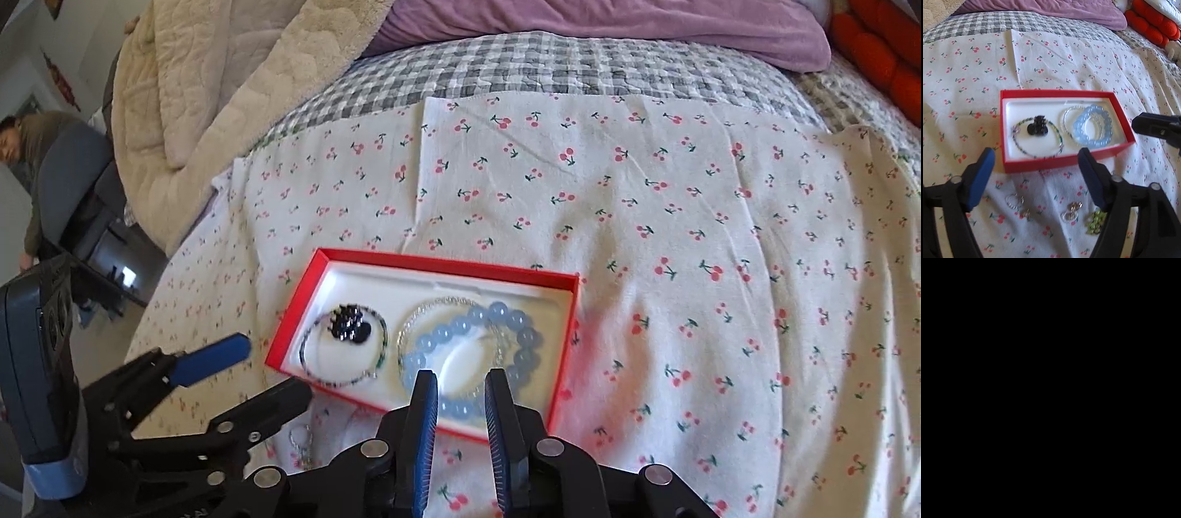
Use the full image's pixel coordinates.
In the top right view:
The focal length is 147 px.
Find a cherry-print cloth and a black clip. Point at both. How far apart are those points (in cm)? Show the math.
Cherry-print cloth: at (946, 106), depth ≈ 19.8 cm
Black clip: at (1037, 126), depth ≈ 16.4 cm
Gap across the image ≈ 14.2 cm
Depth gap = 19.8 − 16.4 = 3.4 cm
Straight-line distance = √(gap across the image² + depth gap²) = √(14.2² + 3.4²) = 14.6 cm
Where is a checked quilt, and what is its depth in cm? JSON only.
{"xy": [994, 23], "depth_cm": 31.1}
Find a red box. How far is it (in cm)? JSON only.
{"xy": [1056, 93], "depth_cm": 19.6}
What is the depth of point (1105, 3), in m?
0.479
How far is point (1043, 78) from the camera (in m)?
0.273
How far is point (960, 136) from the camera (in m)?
0.177
